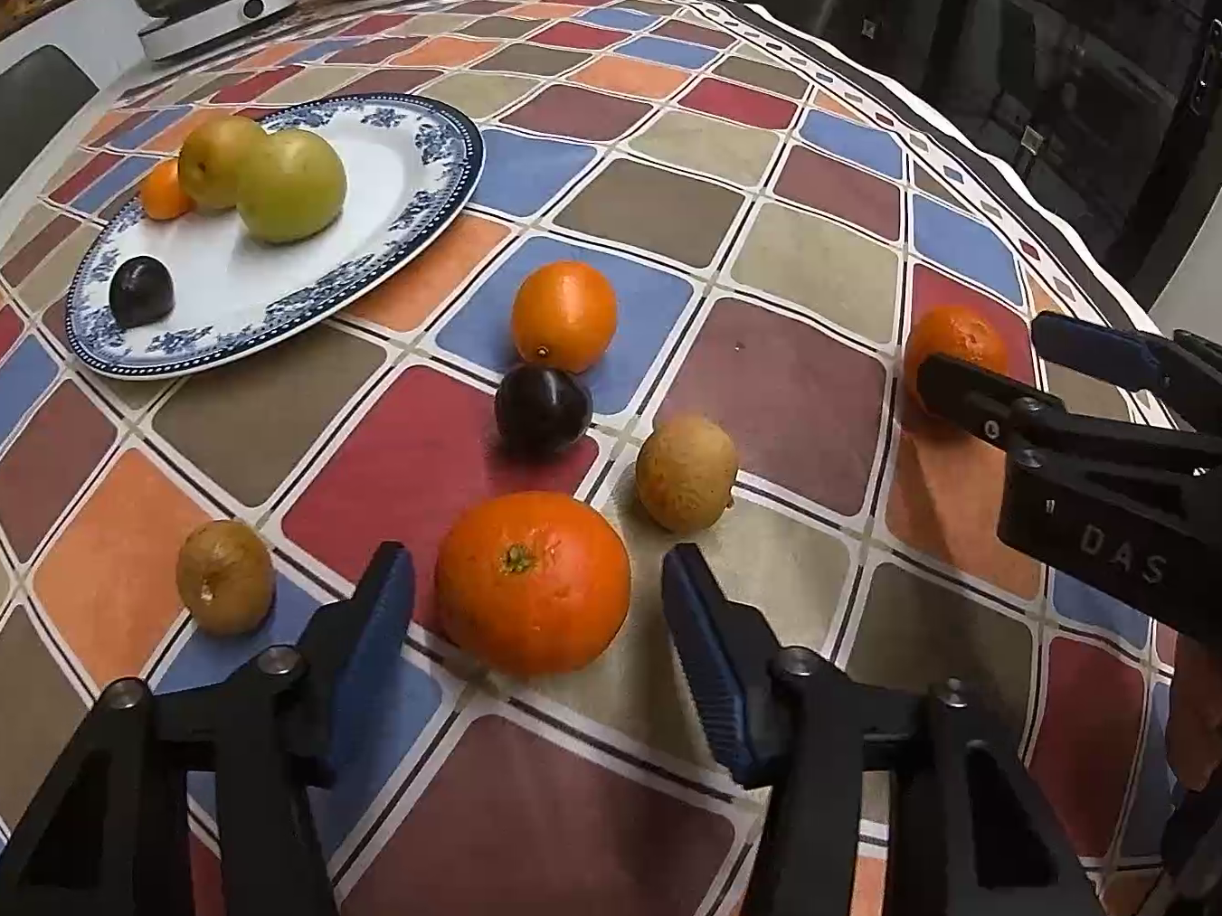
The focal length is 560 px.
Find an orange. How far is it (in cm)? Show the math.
Position in the image: (566, 311)
Edges: (514, 301), (615, 327)
Span in the image = √((615 − 514)² + (327 − 301)²) = 104 px
True span ≈ 3.0 cm
Distance = focal length × true span ÷ span in the image = 560 × 3.0 ÷ 104 = 16.2 cm
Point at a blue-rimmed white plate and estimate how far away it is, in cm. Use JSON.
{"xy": [410, 155], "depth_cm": 24.3}
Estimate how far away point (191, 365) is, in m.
0.16
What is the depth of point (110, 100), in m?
0.47
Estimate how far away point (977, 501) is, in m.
0.14
